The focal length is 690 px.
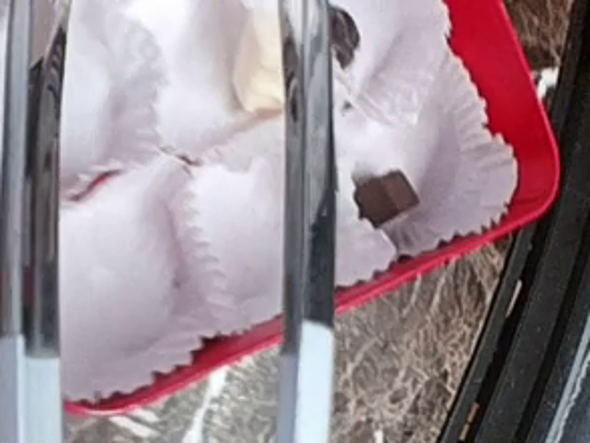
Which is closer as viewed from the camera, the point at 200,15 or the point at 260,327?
the point at 260,327

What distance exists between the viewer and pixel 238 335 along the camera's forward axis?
0.650ft

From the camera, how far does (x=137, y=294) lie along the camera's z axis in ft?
0.68

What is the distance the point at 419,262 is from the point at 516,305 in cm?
10.7

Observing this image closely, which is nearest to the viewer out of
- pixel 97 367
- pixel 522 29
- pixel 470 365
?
pixel 97 367

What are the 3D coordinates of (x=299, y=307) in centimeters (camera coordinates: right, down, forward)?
(0.0, 0.9, 7.2)

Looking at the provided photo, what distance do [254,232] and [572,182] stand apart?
17.3cm

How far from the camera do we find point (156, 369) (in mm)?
187

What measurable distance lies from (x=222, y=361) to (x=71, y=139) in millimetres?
89

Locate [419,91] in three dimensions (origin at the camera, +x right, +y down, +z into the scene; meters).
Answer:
(0.046, -0.047, 0.248)

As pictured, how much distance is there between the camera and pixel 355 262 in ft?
0.71

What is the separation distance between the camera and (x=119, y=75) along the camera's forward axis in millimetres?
217

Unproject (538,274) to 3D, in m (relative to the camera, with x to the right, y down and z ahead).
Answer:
(0.109, 0.022, 0.296)

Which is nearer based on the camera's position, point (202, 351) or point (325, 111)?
point (325, 111)

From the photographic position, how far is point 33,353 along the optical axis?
6.5 cm

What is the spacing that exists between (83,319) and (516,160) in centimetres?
15.9

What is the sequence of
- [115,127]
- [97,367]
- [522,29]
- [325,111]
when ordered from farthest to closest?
[522,29]
[115,127]
[97,367]
[325,111]

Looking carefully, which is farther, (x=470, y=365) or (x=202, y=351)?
(x=470, y=365)

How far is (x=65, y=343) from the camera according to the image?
0.19m

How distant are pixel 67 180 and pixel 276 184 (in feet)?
0.22

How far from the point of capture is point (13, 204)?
69 mm

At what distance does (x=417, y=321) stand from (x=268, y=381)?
0.217ft

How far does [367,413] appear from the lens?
9.97 inches
